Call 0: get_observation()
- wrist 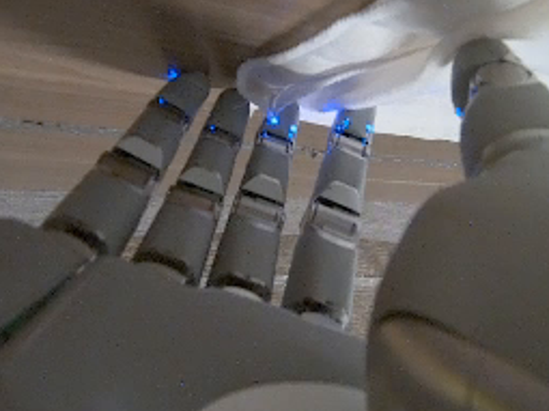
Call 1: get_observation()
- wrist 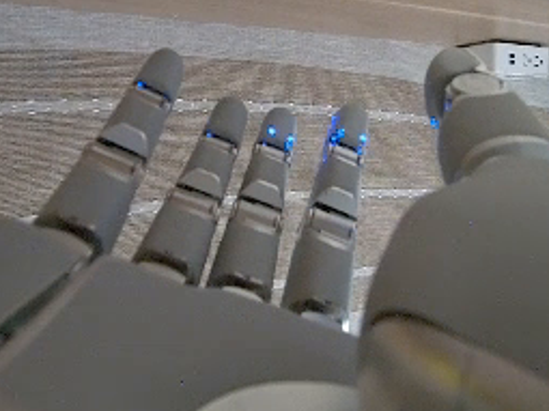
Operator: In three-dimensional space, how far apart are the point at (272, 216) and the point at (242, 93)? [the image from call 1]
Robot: A string stretched from the point at (272, 216) to the point at (242, 93) would measure 502 mm.
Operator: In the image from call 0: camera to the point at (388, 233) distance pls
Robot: The point at (388, 233) appears at a camera distance of 720 mm.
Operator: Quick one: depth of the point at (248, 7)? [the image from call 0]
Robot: From where the picture was taken, the point at (248, 7) is about 132 mm away.
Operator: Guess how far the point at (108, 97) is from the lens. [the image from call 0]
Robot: The estimated depth of the point at (108, 97) from the camera is 210 mm.
